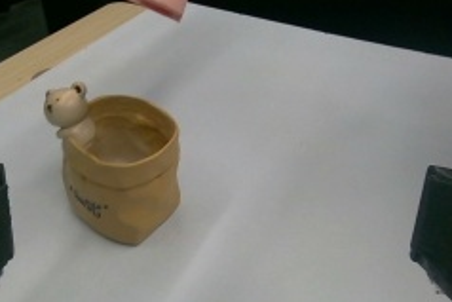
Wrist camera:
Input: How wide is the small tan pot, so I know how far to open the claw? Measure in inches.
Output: roughly 2.9 inches
